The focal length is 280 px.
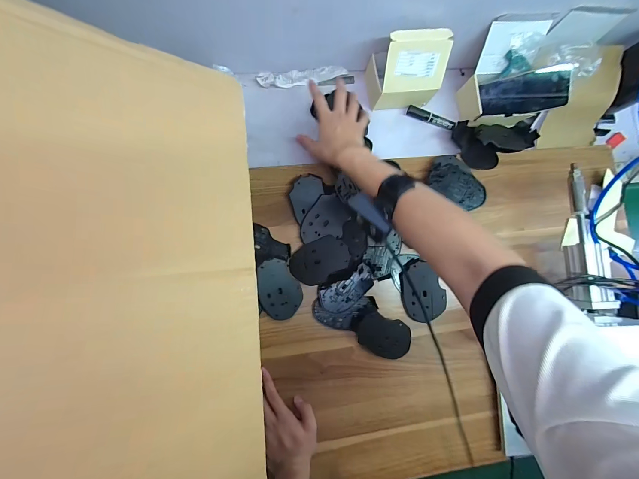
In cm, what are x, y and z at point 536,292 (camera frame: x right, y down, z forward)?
(17.7, 4.4, 22.6)

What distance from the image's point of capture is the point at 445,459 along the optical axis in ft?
1.625

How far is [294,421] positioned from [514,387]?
1.212 feet

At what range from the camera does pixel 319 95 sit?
48.4cm

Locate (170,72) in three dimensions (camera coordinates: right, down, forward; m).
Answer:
(-0.106, -0.119, 0.198)

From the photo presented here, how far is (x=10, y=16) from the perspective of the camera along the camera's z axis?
151 millimetres

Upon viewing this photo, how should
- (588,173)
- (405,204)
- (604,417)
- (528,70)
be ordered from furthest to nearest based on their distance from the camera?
(588,173)
(528,70)
(405,204)
(604,417)

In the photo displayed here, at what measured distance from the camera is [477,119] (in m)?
0.578

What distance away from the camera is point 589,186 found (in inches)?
23.67

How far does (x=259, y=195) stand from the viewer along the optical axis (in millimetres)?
515

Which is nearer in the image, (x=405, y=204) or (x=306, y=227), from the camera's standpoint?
(x=405, y=204)

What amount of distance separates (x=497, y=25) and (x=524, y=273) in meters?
0.496

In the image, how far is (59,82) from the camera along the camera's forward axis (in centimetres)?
17.4

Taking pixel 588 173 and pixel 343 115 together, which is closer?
pixel 343 115

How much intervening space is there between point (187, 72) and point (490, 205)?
58.3cm

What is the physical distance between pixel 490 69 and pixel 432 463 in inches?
30.07

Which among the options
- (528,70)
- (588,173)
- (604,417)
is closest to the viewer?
(604,417)

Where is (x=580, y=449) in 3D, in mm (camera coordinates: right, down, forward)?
(159, 128, 169)

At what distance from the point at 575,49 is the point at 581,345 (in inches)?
23.57

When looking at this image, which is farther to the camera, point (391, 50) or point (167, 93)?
point (391, 50)

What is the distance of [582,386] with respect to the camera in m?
0.175

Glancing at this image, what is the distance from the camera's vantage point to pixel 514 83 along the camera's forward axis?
0.546m

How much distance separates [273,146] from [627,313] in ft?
2.479
